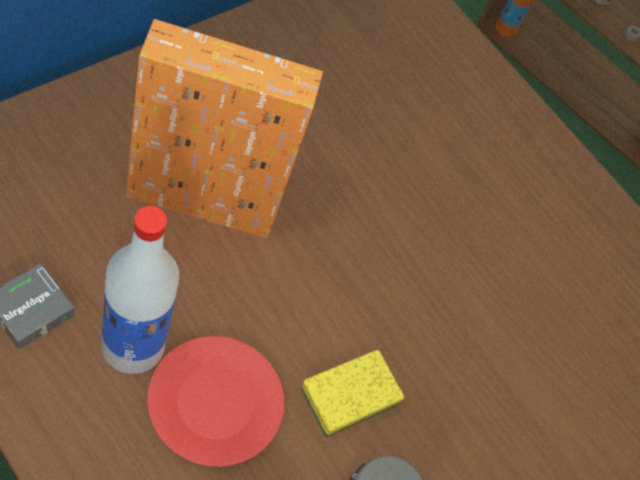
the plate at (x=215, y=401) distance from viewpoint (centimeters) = 119
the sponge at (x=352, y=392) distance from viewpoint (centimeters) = 121
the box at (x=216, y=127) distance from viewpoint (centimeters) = 113
